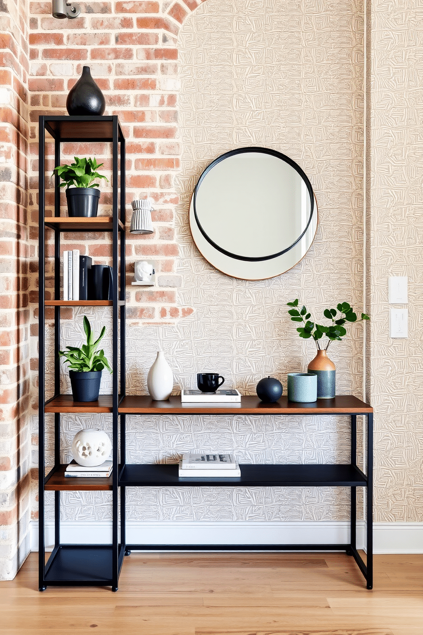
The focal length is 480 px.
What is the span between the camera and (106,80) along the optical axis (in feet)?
7.44

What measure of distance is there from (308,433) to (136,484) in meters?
0.85

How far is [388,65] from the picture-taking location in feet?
7.30

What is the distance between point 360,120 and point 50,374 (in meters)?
1.90

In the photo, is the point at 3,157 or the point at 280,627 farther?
the point at 3,157

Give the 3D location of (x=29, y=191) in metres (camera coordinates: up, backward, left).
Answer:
(0.59, -2.28, 0.86)

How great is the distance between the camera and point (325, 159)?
90.6 inches

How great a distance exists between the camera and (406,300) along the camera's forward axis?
2250 mm

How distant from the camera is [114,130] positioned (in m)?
1.97

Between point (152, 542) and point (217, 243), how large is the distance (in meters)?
1.45

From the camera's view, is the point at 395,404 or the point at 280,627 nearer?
the point at 280,627

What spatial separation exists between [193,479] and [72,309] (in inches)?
38.1

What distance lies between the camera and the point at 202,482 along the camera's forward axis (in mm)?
2010

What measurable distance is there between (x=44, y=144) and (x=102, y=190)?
13.1 inches

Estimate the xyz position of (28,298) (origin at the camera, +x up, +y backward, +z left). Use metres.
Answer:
(0.09, -2.27, 0.86)

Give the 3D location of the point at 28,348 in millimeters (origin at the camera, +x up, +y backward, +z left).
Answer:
(-143, -2273, 861)

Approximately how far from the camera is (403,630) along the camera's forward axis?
1717 mm

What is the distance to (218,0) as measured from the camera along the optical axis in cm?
229

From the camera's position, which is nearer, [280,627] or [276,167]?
[280,627]

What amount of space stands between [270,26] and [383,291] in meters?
1.36

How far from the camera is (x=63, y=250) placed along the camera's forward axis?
7.55 feet
